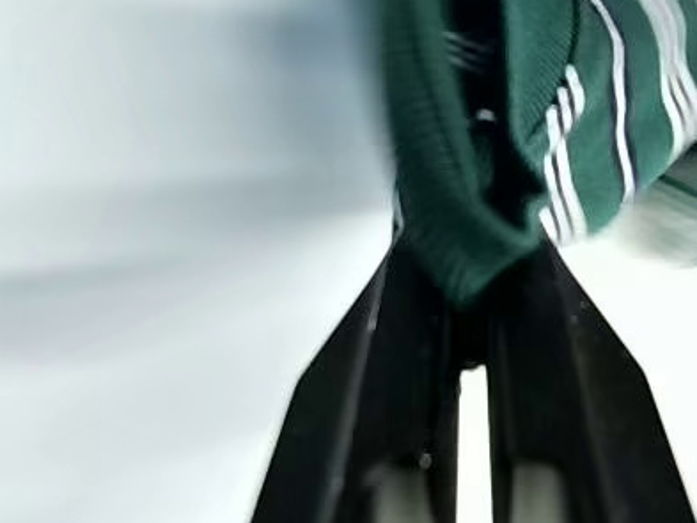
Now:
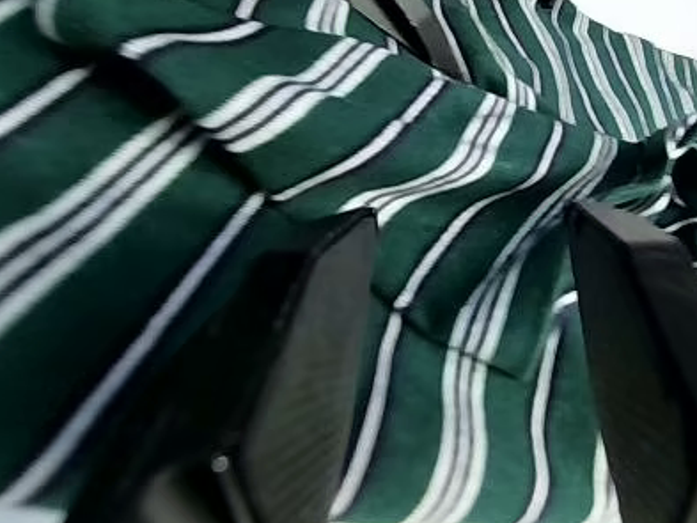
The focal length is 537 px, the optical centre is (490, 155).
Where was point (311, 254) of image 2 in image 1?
on the gripper
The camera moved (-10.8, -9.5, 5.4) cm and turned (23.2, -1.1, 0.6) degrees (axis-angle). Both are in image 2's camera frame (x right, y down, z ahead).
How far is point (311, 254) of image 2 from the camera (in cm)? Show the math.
Same point in image 1: it moves with the camera, so can't triangulate
Estimated depth ≈ 7.7 cm
